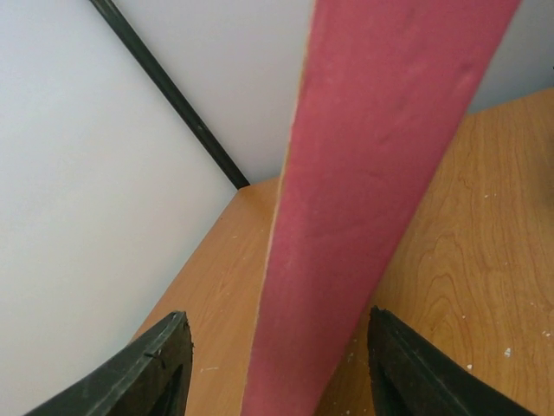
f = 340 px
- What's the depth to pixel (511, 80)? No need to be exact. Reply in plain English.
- Close to 556 mm.
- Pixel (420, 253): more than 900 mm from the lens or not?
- no
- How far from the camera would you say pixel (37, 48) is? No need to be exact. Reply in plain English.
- 649 mm or so.
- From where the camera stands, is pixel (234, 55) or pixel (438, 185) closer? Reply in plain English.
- Looks like pixel (438, 185).
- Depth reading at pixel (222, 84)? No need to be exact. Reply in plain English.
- It's about 794 mm away.
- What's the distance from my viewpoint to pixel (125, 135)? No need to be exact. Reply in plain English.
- The camera is 760 mm from pixel (125, 135).
